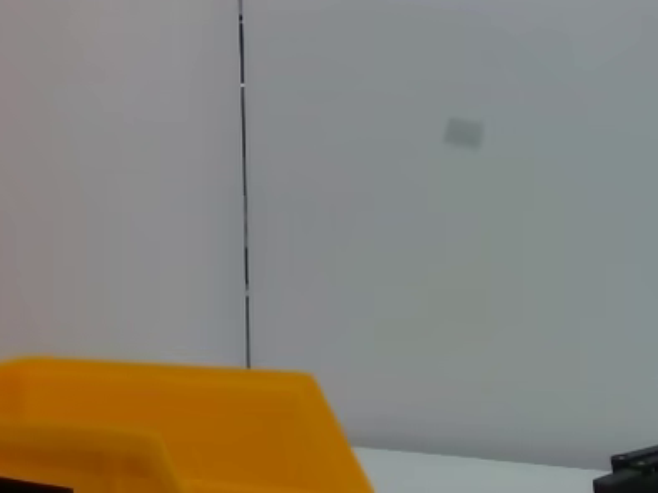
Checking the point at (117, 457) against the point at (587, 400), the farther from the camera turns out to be the point at (587, 400).
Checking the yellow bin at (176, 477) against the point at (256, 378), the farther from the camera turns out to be the point at (256, 378).
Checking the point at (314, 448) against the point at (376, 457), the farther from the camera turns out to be the point at (376, 457).
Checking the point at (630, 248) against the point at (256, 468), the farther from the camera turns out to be the point at (630, 248).
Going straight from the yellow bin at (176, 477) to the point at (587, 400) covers 48.5 centimetres.
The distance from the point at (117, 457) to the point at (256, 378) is 12.9 centimetres.
